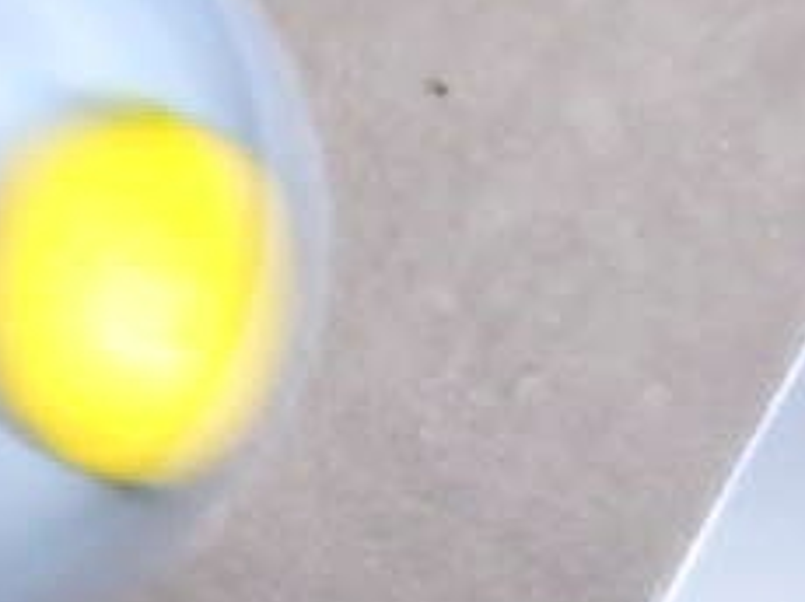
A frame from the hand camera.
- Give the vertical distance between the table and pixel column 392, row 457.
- Roughly 0.0 cm
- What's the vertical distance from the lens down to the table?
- Roughly 39.9 cm
